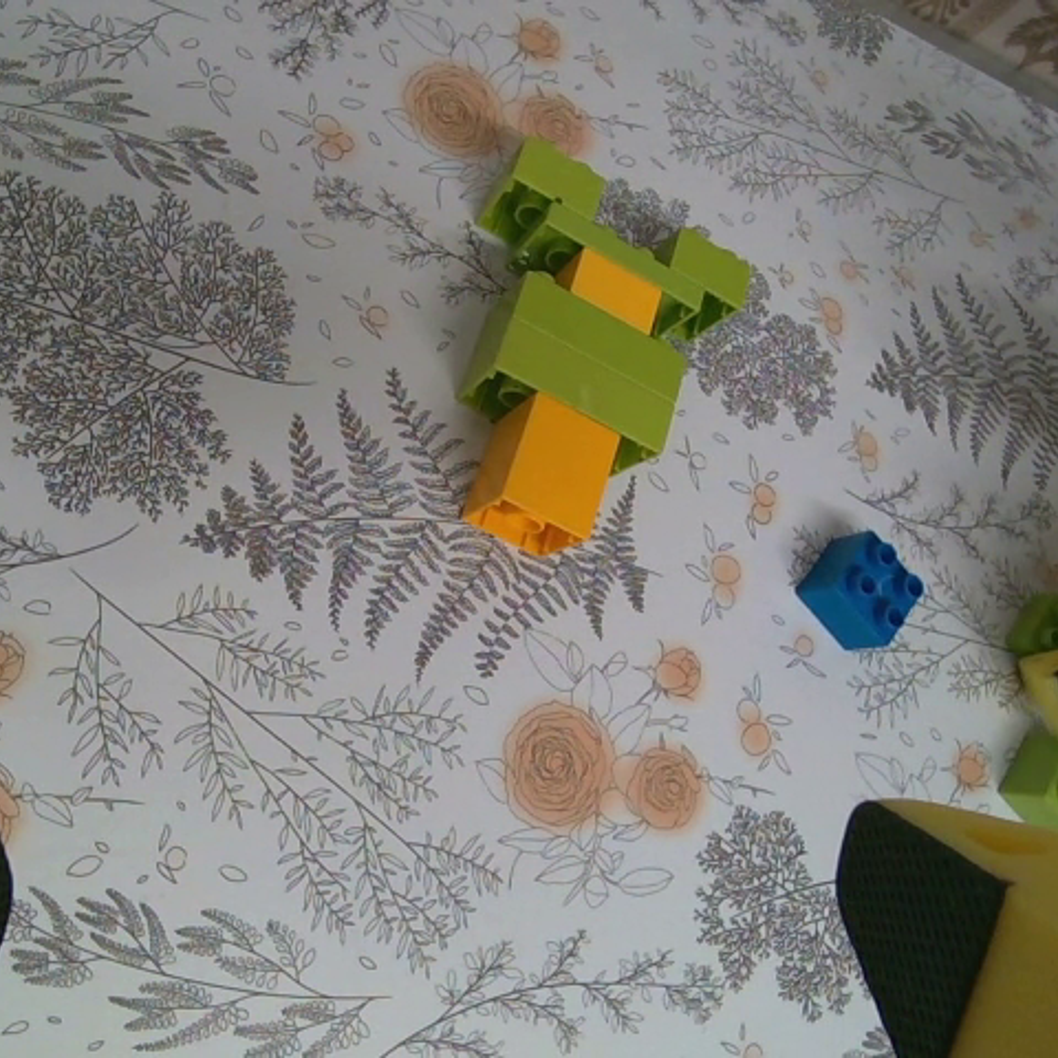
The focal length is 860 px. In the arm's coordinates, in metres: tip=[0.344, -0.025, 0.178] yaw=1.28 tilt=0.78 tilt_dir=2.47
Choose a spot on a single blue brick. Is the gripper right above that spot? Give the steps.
Single blue brick: pixel (860, 591)
Going straight down, the gripper lands at: (218, 792)
Offset right in the picture ≈ 0.223 m
Offset up in the picture ≈ 0.064 m
Picture right, in the arm's axes = (cos(yaw), sin(yaw)) = (cos(1.28), sin(1.28)) = (0.287, 0.958)
Picture up, in the arm's axes = (-sin(yaw), cos(yaw)) = (-0.958, 0.287)
Move = offset right * picture right + offset up * picture up = 0.223 * (0.287, 0.958) + 0.064 * (-0.958, 0.287) = (0.003, 0.232) m
Target = tip + move = (0.344, -0.025) + (0.003, 0.232) = (0.347, 0.207) m
Length of the move = sqrt(0.003^2 + 0.232^2) = 0.232 m
Lined up (within 0.02 m)? 0.232 >= 0.02, so no
